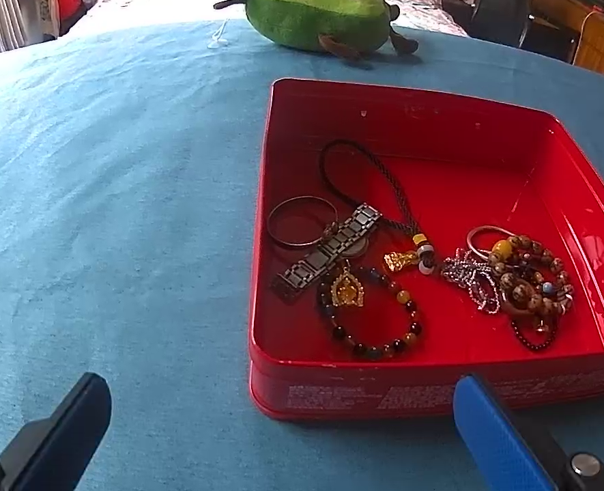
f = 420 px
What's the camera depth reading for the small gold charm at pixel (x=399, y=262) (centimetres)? 27.3 cm
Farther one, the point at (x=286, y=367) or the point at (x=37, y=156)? The point at (x=37, y=156)
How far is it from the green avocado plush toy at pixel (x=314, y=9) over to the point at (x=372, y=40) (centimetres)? 8.2 cm
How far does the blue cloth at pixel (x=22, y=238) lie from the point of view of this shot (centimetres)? 26.7 cm
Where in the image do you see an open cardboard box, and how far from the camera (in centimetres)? No open cardboard box in this image
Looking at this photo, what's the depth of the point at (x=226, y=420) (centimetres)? 20.0 cm
